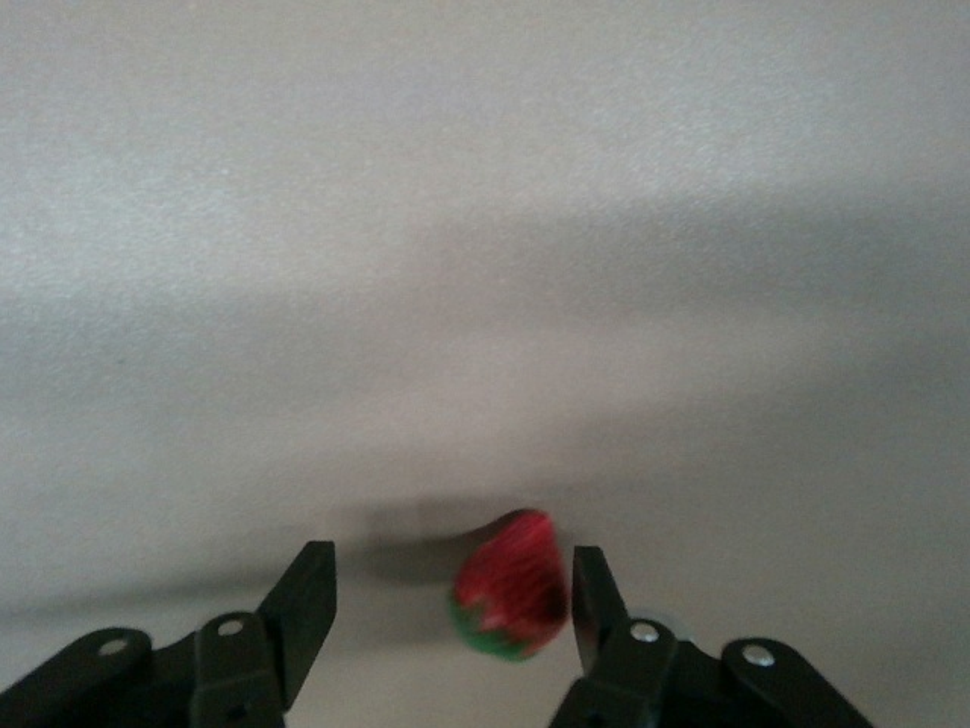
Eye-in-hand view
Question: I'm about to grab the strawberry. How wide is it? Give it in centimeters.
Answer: 3.3 cm

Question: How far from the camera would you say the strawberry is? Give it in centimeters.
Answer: 14.8 cm

